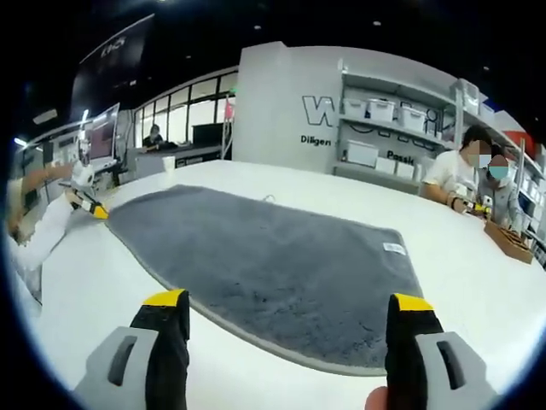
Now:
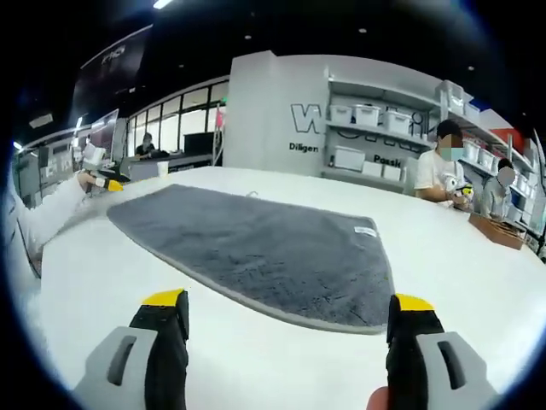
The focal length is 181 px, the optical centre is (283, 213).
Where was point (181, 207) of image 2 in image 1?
[188, 215]
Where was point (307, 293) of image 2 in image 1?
[345, 336]
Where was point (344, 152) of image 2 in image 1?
[357, 147]
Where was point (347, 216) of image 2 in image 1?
[373, 228]
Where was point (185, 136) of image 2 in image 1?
[194, 127]
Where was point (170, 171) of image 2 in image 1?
[178, 164]
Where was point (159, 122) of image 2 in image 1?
[166, 113]
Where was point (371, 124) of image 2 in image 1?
[386, 119]
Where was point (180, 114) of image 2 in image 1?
[188, 105]
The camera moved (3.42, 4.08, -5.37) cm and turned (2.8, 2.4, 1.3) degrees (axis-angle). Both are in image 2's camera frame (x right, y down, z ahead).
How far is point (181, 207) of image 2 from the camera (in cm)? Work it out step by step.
In image 1: (188, 215)
Lens distortion: too large to triangulate
Depth by eye ~ 41.5 cm
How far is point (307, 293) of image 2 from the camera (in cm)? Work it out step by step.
In image 1: (345, 336)
Lens distortion: too large to triangulate
Depth by eye ~ 20.3 cm
